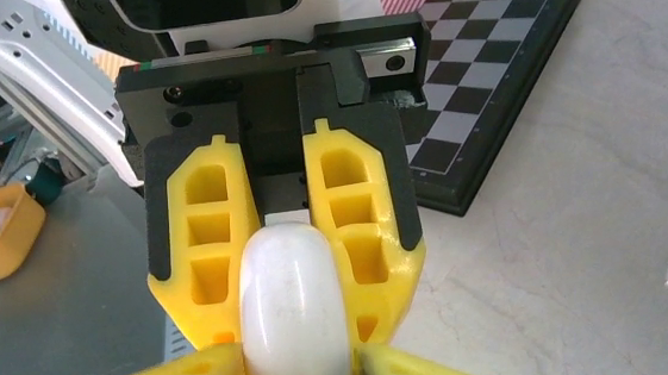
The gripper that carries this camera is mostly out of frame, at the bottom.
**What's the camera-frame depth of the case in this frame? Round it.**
about 8 cm

